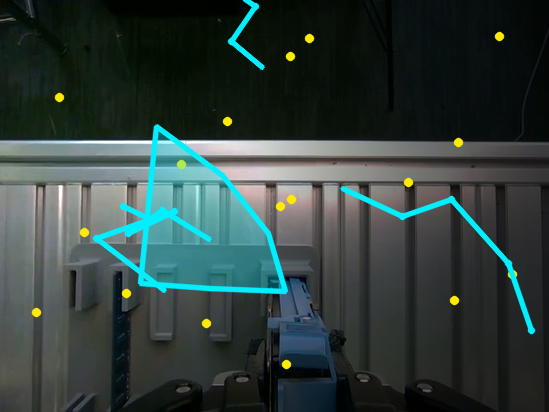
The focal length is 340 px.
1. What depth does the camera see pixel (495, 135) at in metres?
1.137
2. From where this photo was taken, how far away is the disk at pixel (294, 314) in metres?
0.166
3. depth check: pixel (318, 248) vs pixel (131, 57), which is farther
pixel (131, 57)
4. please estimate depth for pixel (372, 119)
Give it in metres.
1.126
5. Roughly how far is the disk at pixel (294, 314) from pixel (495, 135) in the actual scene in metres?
1.256
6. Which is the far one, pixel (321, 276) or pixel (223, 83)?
pixel (223, 83)
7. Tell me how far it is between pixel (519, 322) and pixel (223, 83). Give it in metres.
1.047
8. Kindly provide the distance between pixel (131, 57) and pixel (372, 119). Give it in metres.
0.827
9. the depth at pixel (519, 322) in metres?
0.287
